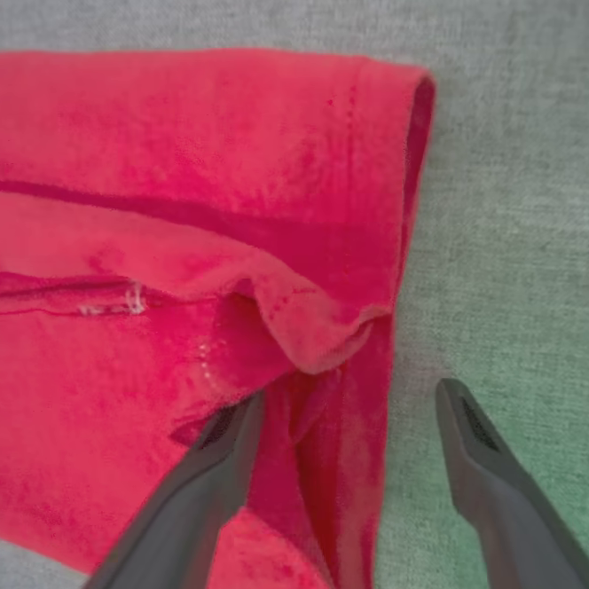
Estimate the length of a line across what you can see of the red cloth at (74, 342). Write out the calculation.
Real size ≈ 15.5 cm
Endpoints: (49, 555), (109, 53)
Apparent size = √((109 - 49)² + (555 - 53)²) = 506 px
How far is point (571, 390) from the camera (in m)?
0.101
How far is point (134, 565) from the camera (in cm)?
6.1
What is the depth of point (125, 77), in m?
0.114
